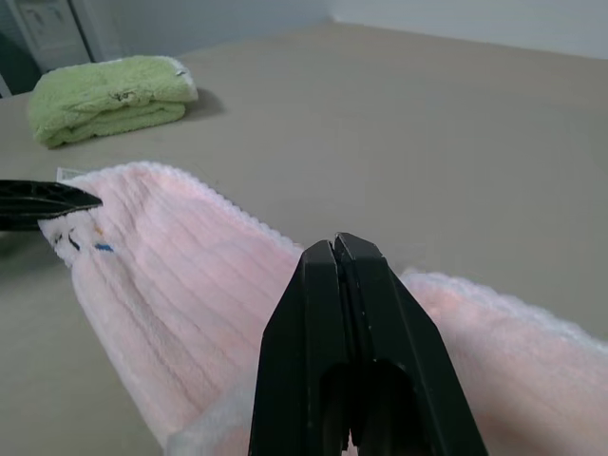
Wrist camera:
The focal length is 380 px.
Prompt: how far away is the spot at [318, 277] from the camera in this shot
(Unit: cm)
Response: 7.3 centimetres

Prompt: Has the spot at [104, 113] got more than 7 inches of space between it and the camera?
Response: yep

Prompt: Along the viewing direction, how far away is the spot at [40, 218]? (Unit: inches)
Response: 9.4 inches

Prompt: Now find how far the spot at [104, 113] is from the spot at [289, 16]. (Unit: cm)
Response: 61.9 centimetres

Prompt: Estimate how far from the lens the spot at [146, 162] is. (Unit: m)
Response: 0.357 metres

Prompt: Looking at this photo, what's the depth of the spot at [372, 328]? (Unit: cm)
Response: 6.1 centimetres

